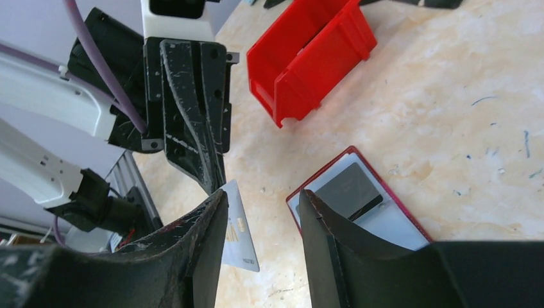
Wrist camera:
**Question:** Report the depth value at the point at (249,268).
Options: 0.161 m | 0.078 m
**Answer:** 0.161 m

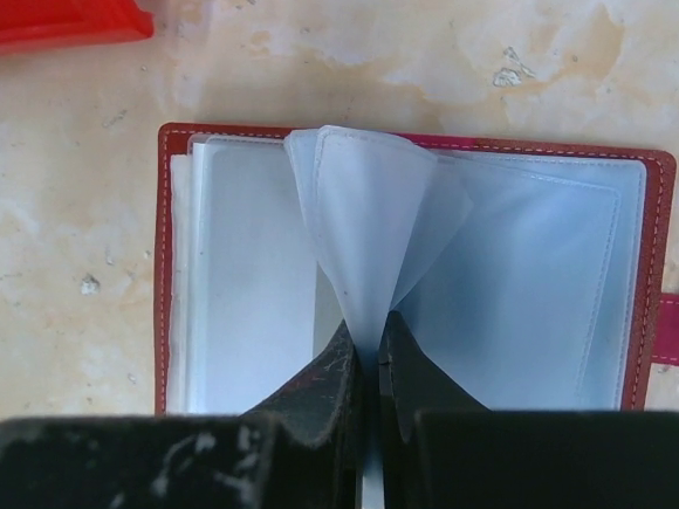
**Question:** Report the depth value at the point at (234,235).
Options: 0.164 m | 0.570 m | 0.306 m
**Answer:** 0.164 m

